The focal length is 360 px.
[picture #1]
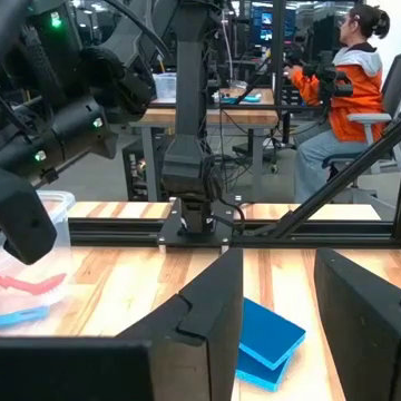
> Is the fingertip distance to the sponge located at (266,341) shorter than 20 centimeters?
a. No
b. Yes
a. No
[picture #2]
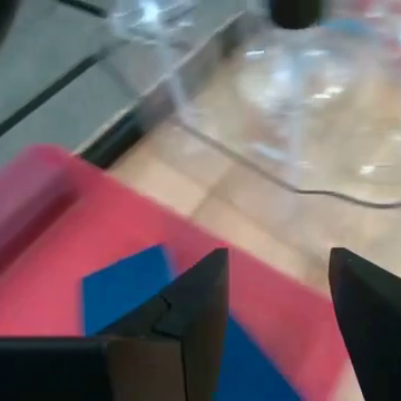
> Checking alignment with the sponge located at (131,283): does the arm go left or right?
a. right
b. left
b. left
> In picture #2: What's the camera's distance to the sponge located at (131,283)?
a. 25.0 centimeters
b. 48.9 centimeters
a. 25.0 centimeters
